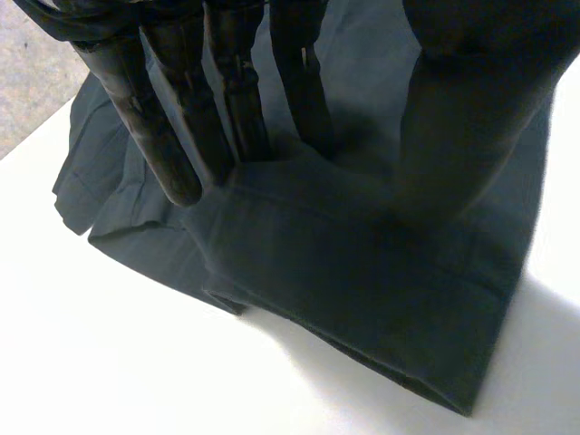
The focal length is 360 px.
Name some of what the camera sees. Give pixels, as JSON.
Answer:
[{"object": "cloth", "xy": [363, 298]}]

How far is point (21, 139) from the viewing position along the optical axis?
25.55 inches

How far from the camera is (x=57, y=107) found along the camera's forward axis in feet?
2.154

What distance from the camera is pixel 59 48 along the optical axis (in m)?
0.622
